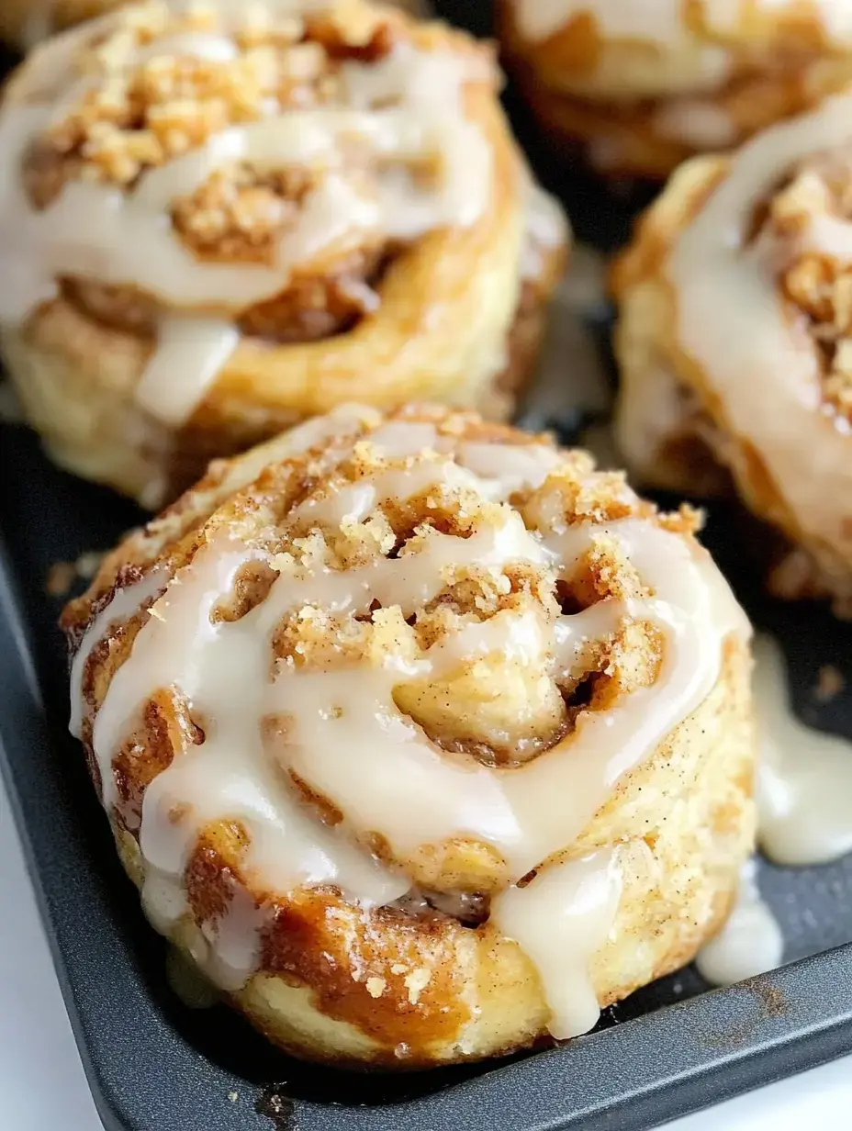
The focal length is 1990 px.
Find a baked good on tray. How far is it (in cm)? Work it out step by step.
Position in the image: (419, 734)
Endpoints: (91, 593), (735, 870)
Apparent size = √((735 − 91)² + (870 − 593)²) = 701 px
Real size ≈ 8.2 cm
Depth = focal length × real size / apparent size = 1990 × 8.2 / 701 = 23.3 cm
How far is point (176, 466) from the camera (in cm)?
29.5
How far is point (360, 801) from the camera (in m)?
0.223
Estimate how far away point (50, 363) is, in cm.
29.2
